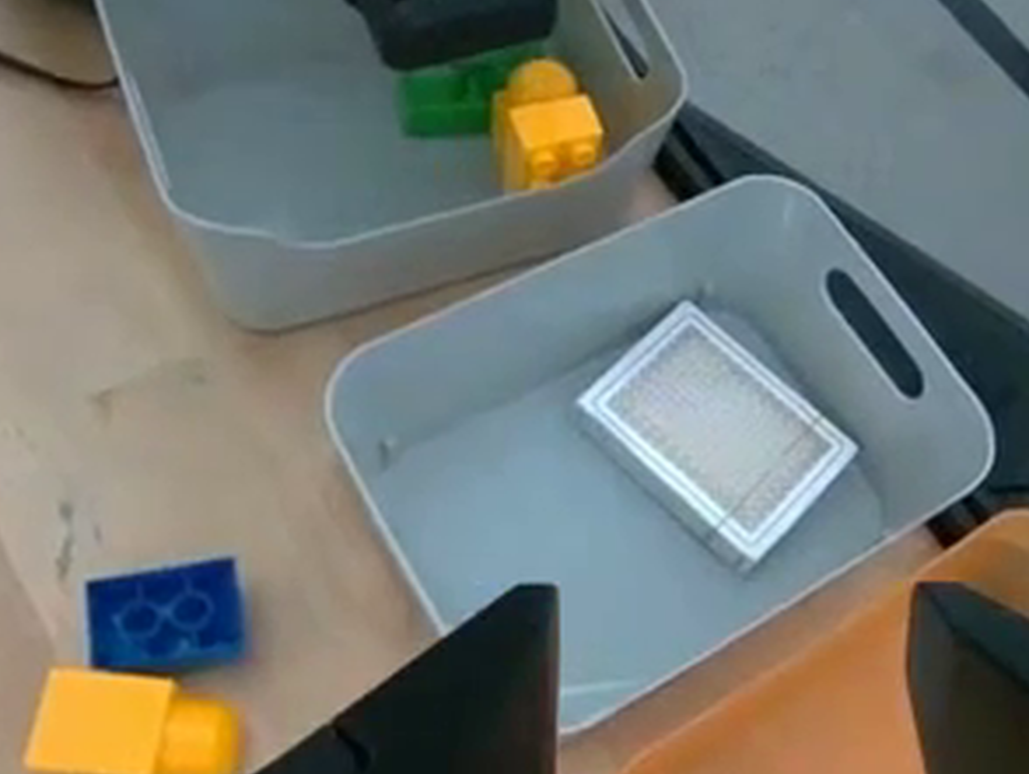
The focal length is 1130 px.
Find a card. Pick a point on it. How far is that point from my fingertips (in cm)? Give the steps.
Where the fingertips would meet: at (731, 627), depth ~ 10.9 cm
Card: at (712, 432), depth ~ 42.9 cm
Forward = object depth - fingertip depth = 42.9 - 10.9 = 32.0 cm
Right of the fingertips ~ 2.4 cm
Down from the fingertips ~ -1.9 cm
Distance = sqrt(forward**2 + right**2 + down**2) = sqrt(32.0**2 + 2.4**2 + (-1.9)**2) = 32.1 cm
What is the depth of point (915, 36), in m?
1.772
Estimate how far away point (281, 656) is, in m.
0.391
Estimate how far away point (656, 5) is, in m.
1.707
